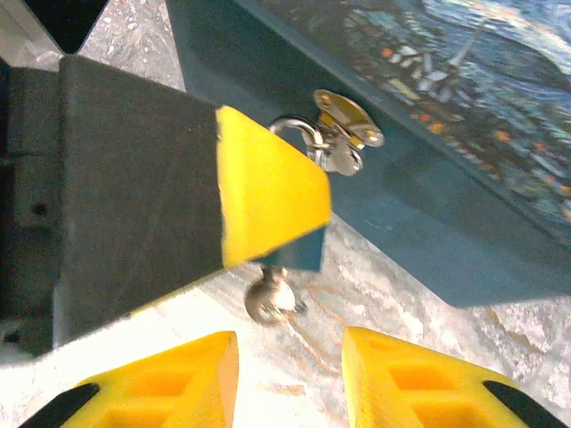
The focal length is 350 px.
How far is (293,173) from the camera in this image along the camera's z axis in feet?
0.279

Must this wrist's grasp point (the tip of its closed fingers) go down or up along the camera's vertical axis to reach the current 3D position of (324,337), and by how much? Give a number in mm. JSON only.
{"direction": "down", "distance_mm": 27}

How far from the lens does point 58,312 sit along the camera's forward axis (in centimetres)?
6.3

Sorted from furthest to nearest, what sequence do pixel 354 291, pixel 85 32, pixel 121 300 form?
pixel 354 291, pixel 85 32, pixel 121 300

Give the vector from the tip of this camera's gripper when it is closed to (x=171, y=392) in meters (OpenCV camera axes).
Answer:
(-0.025, 0.003, -0.020)

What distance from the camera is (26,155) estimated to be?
0.069 metres

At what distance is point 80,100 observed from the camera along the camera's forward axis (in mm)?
69

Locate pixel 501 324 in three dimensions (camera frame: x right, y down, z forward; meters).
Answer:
(0.109, 0.056, 0.175)

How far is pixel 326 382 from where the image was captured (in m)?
0.174

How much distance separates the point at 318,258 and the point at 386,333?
10.0cm

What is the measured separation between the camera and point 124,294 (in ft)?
0.214

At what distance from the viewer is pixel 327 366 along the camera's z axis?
0.575ft

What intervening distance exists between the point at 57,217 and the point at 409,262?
0.146 meters

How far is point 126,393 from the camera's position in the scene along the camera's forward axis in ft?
0.204

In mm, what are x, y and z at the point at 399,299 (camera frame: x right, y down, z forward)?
(58, 44, 178)

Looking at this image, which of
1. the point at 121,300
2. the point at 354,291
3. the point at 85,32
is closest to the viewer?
the point at 121,300

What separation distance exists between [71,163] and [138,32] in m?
0.175

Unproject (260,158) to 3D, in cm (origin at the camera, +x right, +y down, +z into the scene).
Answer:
(-0.6, -1.2, 7.7)

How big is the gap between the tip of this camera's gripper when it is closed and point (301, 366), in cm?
9.2

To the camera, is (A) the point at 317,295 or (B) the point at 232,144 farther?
(A) the point at 317,295

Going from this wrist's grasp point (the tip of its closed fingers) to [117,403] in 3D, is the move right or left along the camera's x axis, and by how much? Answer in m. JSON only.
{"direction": "left", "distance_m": 0.030}

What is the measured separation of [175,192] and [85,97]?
0.026 m

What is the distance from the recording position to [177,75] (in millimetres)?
199

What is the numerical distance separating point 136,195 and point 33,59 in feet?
0.659

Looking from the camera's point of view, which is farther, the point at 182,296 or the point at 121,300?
the point at 182,296

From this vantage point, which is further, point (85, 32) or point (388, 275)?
point (388, 275)
